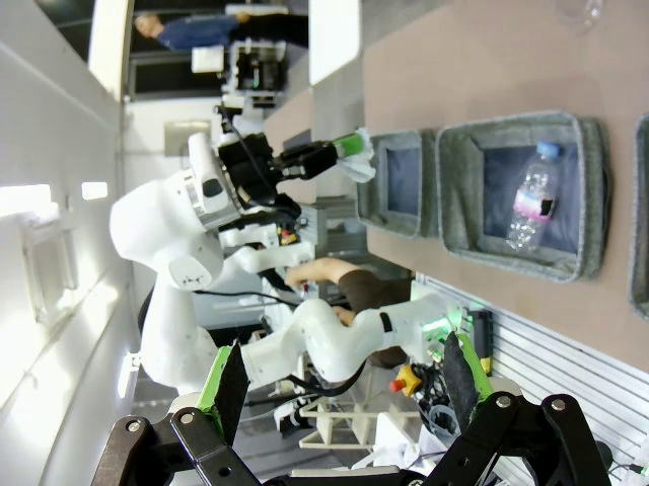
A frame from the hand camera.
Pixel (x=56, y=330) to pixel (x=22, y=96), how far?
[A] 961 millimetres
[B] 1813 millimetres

B

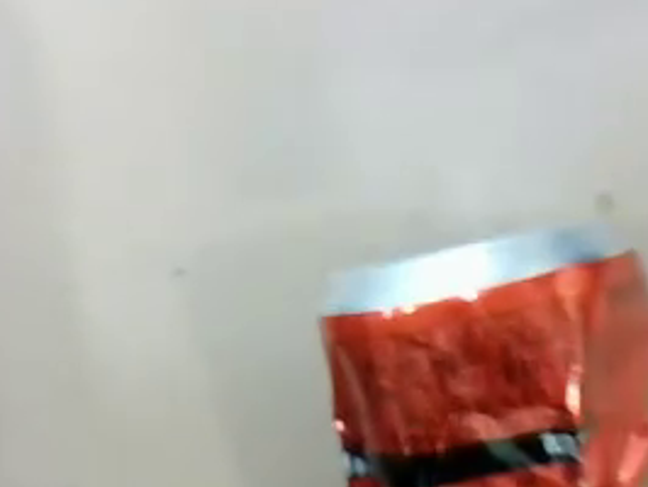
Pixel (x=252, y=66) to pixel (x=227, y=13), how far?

13 millimetres

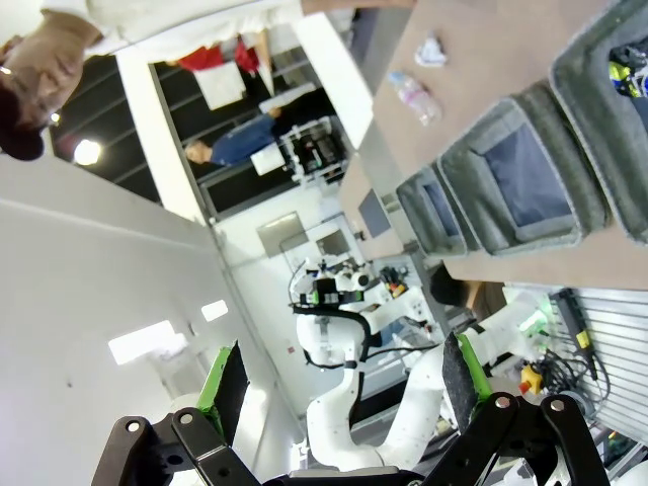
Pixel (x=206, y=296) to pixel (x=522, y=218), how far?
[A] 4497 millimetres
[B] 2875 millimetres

A

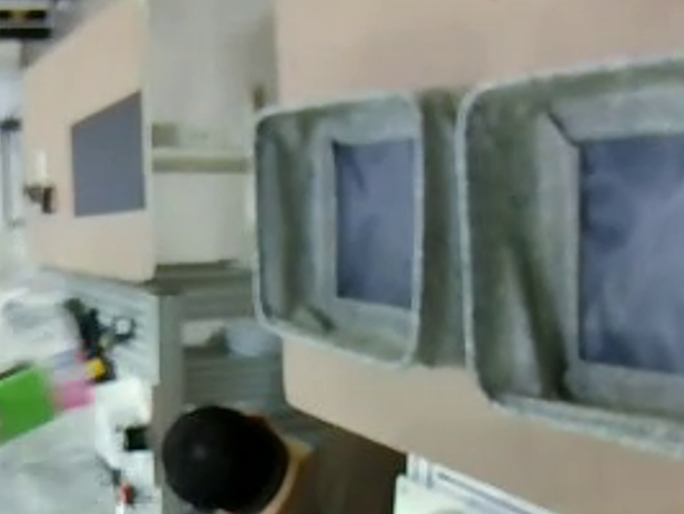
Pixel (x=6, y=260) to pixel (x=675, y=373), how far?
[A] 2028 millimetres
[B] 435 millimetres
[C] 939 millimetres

B

